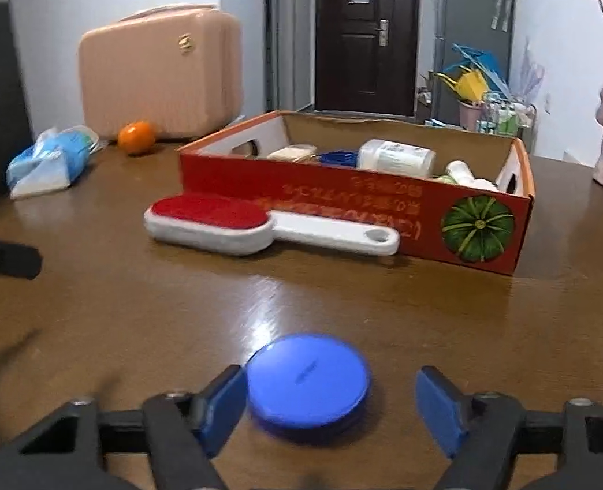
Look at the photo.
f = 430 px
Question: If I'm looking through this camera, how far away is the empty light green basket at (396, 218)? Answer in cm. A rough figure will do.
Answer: Not in view.

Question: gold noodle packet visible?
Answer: No.

Question: Where in the image do you see a red cardboard box, and how far from the camera (in cm)?
Answer: (355, 214), 36 cm

